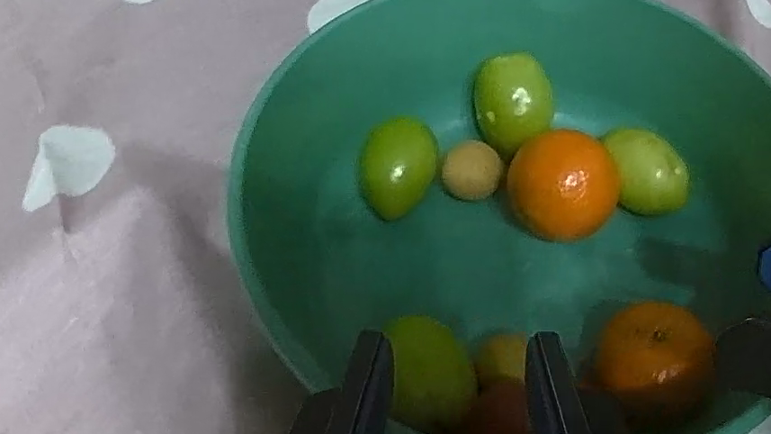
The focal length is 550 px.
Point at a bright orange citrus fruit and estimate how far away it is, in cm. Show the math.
Pixel: (560, 172)
Opposite edges: (506, 185), (619, 185)
Apparent span = 619 - 506 = 113 px
Real span ≈ 4.5 cm
Depth = focal length * real span / apparent span = 550 * 4.5 / 113 = 21.9 cm
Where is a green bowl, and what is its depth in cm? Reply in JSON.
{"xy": [326, 270], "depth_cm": 21.4}
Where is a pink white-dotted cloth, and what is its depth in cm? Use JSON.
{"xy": [1, 94], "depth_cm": 28.0}
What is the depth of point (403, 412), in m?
0.164
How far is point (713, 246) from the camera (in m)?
0.224
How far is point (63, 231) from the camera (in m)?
0.197
